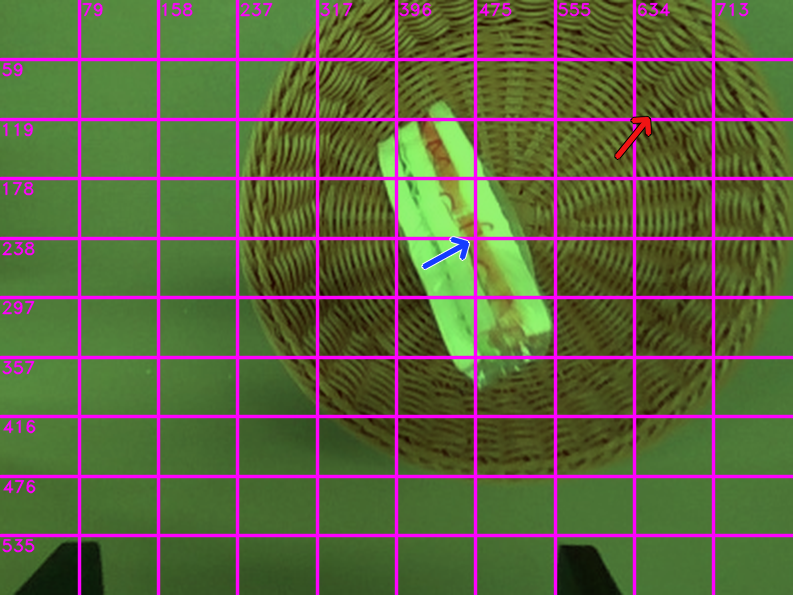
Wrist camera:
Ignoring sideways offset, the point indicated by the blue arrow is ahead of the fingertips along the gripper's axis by 0.22 metres.
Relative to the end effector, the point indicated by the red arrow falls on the right.
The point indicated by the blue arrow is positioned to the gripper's right.
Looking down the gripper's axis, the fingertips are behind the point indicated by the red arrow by 0.29 metres.
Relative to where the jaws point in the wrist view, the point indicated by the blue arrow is 0.05 metres up.
